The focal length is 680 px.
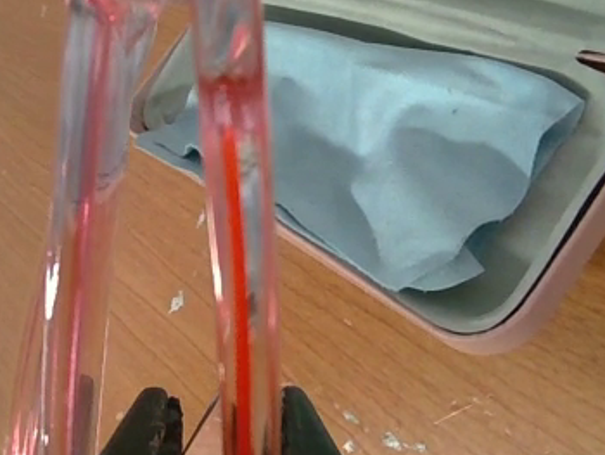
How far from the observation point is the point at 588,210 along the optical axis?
0.15m

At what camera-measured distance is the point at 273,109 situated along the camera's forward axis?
222mm

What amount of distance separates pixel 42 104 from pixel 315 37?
24.3cm

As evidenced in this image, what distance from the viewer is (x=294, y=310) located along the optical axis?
23.9 cm

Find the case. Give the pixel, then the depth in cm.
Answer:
(533,293), 14.6 cm

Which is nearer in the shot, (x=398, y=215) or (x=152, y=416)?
(x=152, y=416)

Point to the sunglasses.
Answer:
(229, 118)

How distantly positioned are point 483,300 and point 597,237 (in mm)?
28

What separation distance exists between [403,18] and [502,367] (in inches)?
3.84

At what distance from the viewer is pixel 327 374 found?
22.8cm

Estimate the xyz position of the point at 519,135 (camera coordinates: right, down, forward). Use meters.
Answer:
(0.050, -0.022, 0.164)

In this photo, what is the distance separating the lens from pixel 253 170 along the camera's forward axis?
0.09 m

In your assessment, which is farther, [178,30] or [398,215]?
[178,30]

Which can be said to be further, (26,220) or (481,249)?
(26,220)

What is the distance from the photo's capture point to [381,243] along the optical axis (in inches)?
6.66

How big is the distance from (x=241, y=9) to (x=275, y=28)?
5.36 inches

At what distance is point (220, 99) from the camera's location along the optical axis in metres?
0.09

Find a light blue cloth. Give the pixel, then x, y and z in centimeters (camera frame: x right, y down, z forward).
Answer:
(403,161), at (2.5, -1.7, 17.5)

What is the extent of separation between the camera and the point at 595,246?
15.4 cm

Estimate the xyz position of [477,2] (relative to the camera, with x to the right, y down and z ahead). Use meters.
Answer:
(0.046, -0.059, 0.181)
